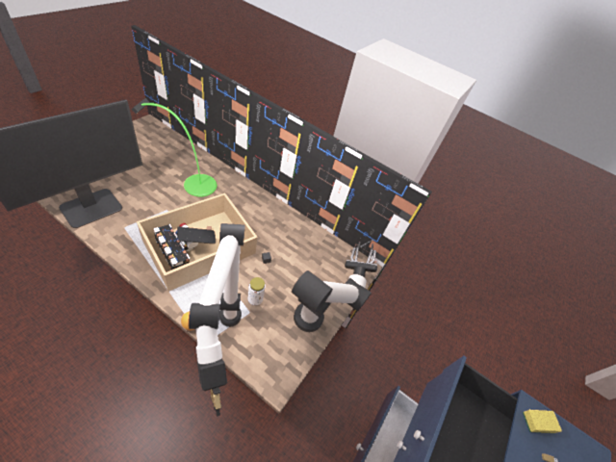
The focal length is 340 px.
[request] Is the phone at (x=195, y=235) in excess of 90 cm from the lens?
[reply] Yep.
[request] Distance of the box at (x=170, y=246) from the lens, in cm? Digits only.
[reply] 139
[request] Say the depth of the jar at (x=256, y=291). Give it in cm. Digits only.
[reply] 129
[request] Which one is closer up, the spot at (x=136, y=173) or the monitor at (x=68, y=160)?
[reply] monitor at (x=68, y=160)
